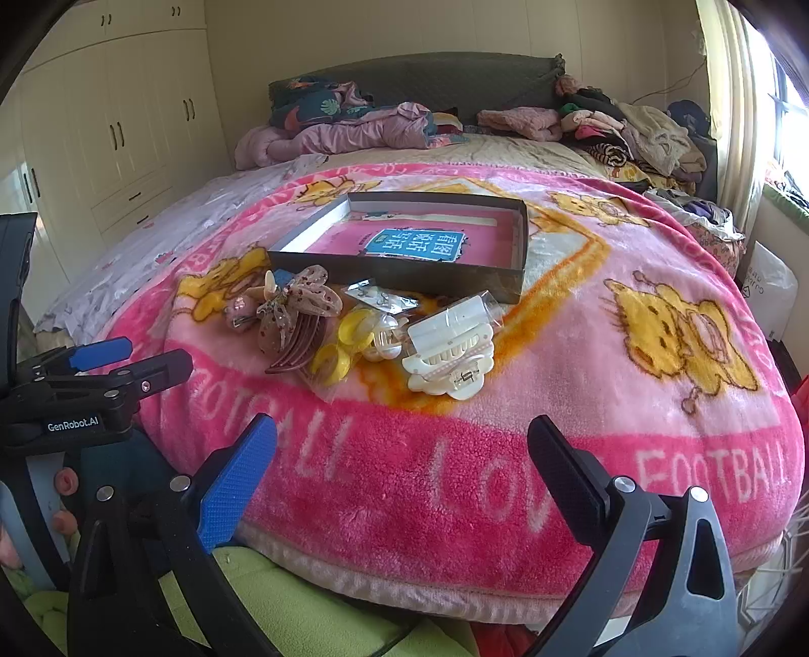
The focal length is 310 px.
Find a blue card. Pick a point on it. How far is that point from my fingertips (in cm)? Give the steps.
Where the fingertips would meet: pixel (403, 418), depth ≈ 12.9 cm
Blue card: pixel (428, 245), depth ≈ 39.0 cm
Forward = object depth − fingertip depth = 39.0 − 12.9 = 26.1 cm
Right of the fingertips ≈ 3.4 cm
Down from the fingertips ≈ -14.9 cm
Straight-line distance = √(forward² + right² + down²) = √(26.1² + 3.4² + (-14.9)²) = 30.2 cm
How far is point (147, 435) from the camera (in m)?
0.237
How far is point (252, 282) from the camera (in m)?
0.382
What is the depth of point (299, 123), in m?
1.275
